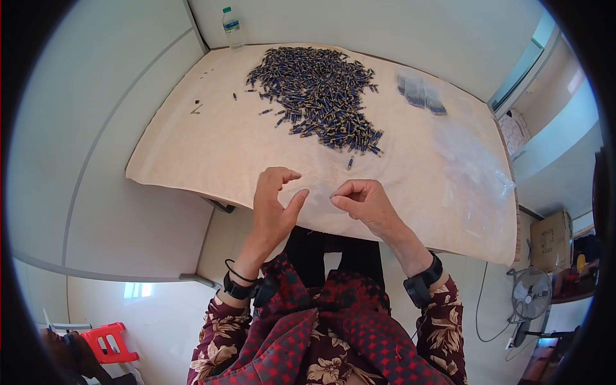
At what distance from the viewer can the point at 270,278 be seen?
1.700 feet

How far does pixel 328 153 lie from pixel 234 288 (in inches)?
13.68

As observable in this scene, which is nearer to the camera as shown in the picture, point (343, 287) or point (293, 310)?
point (293, 310)

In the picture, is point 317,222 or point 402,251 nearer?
point 402,251

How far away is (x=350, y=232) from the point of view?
38.7 cm

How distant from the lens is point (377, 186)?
0.986ft

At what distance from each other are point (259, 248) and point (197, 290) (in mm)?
1042

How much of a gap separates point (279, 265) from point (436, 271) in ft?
1.43

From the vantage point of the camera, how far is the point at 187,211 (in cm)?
104.1

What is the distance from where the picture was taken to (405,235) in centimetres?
27.3

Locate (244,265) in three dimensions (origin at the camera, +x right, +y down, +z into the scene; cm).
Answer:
(-10.3, 11.2, 29.5)

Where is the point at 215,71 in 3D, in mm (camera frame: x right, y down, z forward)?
(-366, -494, 600)

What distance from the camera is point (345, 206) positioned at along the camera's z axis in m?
0.29

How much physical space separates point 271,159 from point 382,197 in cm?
26.8

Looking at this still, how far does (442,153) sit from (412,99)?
0.724 feet

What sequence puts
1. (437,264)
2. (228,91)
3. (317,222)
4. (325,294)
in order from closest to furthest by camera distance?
(437,264)
(317,222)
(325,294)
(228,91)

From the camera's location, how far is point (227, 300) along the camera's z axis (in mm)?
305

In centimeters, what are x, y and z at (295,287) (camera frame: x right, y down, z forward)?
(-3.5, 24.6, 49.1)

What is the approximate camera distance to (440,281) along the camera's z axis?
0.887ft

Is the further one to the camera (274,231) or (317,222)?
(317,222)

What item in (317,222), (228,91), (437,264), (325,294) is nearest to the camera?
(437,264)

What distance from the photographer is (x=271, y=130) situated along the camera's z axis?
0.48 m

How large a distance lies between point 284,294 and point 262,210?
0.32 metres
